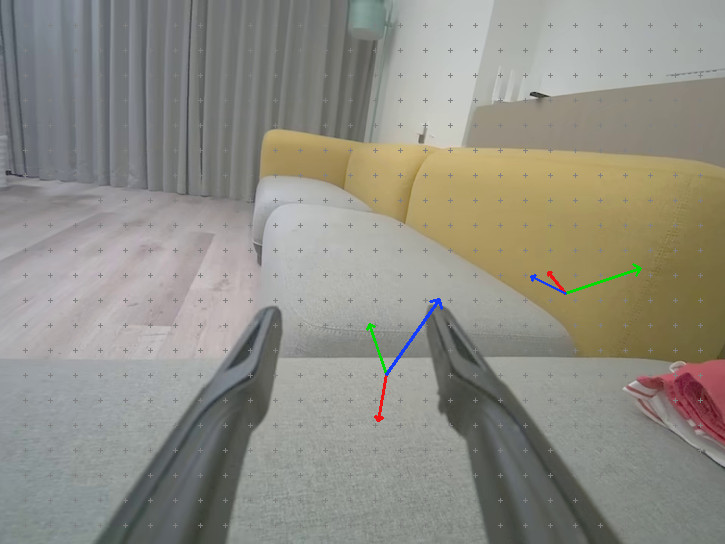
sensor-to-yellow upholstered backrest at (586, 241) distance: 753 millimeters.
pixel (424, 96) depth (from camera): 2320 millimeters.
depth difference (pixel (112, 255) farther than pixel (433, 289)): 881 millimeters.
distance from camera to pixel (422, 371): 397 millimeters.
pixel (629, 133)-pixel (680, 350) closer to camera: Pixel (680, 350).
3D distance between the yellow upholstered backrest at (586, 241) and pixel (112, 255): 1759 millimeters.
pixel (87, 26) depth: 2746 millimeters.
